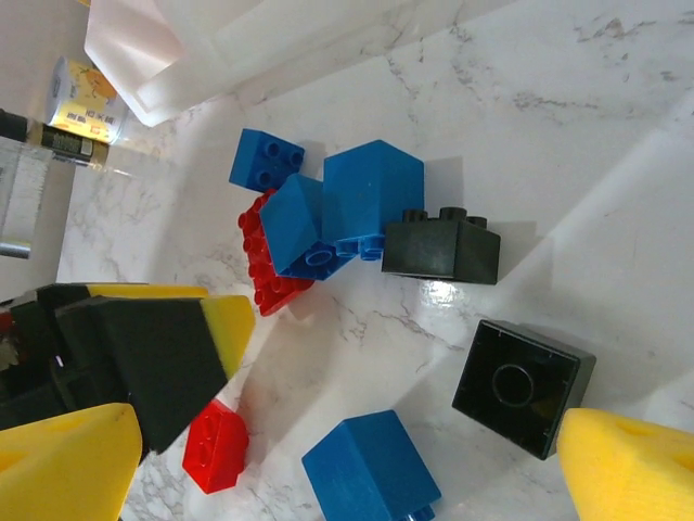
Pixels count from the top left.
[request] Suppose the frame gets spun around a half turn. Would the loose blue lego at pixel (369, 467) then be to the left or right of the black lego at pixel (523, 385)?
1: right
2: left
[reply] 1
[request] If a gripper meant to grasp the leftmost of the black lego at pixel (523, 385) or the loose blue lego at pixel (369, 467) in the image slipped onto the other one, which did it end up grasping?
1: the black lego
2: the loose blue lego
[reply] 1
